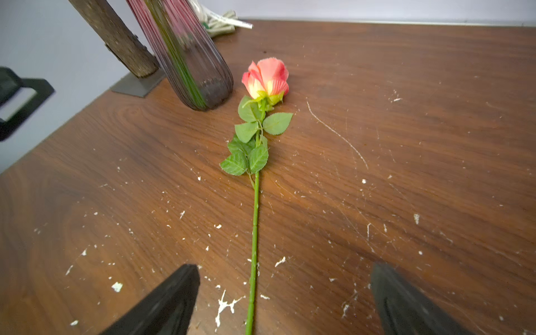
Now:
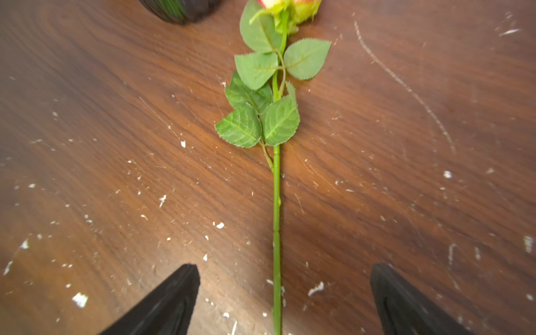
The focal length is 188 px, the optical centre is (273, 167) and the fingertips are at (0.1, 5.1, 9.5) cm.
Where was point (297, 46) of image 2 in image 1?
[271, 117]
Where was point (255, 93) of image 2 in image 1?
[246, 144]
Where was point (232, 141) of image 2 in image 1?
[229, 172]
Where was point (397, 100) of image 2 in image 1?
[332, 141]
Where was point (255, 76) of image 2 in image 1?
[246, 135]
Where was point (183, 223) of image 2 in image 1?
[194, 227]
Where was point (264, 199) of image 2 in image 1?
[248, 207]
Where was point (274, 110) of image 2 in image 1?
[256, 152]
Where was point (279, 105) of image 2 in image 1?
[258, 148]
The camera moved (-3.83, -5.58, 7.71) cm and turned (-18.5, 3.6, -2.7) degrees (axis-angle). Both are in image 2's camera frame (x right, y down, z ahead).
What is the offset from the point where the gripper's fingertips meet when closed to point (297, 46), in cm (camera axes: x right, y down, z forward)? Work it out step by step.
Match in image 1: (271, 117)
Lens distortion: small
Without the rotation = (271, 117) rotated by (18.5, -3.6, 2.7) degrees = (262, 42)
Disparity in x = 262 − 297 = -35 px
Pixels from centre = 262 − 273 = -11 px
Depth = (focal length × move right − pixels from centre × move ahead) / disparity = (188 × (-3.83) − (-11) × 7.71) / (-35) = (-720.04 − (-84.81)) / (-35) = -635.23 / (-35) = 18.1 cm
Right of the camera ≈ 2.3 cm
Down from the camera ≈ -10.9 cm
From the fingertips = (right, down, depth) − fingertips = (2.3, -10.9, 18.1) − (0.1, 5.1, 9.5) = (2.2, -16.0, 8.6) cm
Would the fingertips close on that exact spot? no
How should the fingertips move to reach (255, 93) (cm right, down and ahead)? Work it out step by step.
Match in image 1: (246, 144)
Lens distortion: small
Without the rotation = (246, 144) rotated by (18.5, -3.6, 2.7) degrees = (233, 75)
Disparity in x = 233 − 255 = -22 px
Pixels from centre = 233 − 273 = -40 px
Depth = (focal length × move right − pixels from centre × move ahead) / disparity = (188 × (-3.83) − (-40) × 7.71) / (-22) = (-720.04 − (-308.4)) / (-22) = -411.64 / (-22) = 18.7 cm
Right of the camera ≈ -1.7 cm
Down from the camera ≈ -6.9 cm
From the fingertips = (right, down, depth) − fingertips = (-1.7, -6.9, 18.7) − (0.1, 5.1, 9.5) = (-1.8, -12.0, 9.2) cm
Would the fingertips close on that exact spot? no
